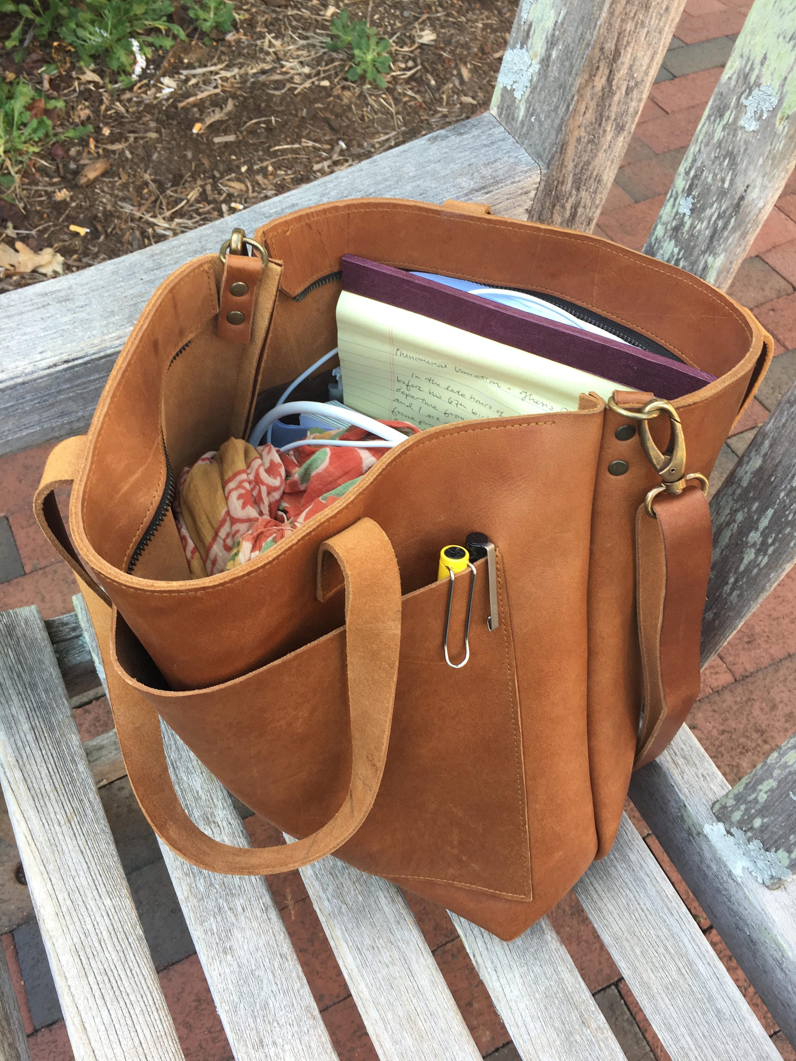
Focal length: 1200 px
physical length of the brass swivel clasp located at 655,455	0.05 m
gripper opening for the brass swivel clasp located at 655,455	0.02 m
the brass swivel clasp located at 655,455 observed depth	0.66 m
